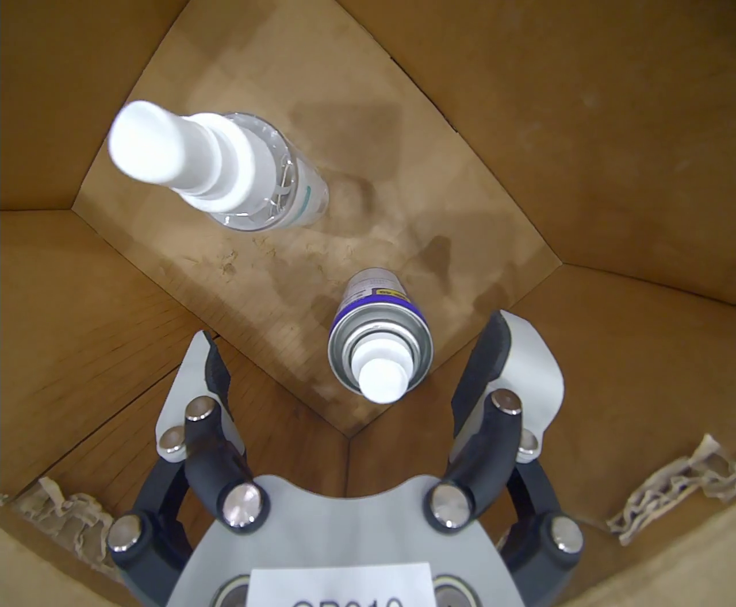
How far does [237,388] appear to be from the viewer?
0.20 metres

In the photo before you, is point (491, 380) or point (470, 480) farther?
point (491, 380)

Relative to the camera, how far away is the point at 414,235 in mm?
197

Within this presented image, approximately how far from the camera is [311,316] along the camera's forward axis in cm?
21.7

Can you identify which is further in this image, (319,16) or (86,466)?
(319,16)

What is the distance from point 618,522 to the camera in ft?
0.25

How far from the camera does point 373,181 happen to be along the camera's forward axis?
0.616 feet

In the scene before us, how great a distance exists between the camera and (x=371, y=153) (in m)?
0.18

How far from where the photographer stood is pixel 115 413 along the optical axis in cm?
13.1

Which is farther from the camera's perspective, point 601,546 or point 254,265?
point 254,265

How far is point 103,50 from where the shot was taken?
13.8cm

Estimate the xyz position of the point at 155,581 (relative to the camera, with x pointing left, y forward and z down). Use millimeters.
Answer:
(42, 51, 59)

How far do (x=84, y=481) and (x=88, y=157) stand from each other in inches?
8.02

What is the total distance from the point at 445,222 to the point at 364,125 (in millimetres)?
84

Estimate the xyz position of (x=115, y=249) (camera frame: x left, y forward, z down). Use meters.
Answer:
(0.186, 0.203, -0.034)

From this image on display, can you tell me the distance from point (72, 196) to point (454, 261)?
28.3 centimetres

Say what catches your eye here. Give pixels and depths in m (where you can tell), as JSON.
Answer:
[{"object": "clear spray bottle", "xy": [254, 177]}, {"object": "aerosol can", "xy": [376, 338], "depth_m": 0.114}]

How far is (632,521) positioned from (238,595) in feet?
0.36
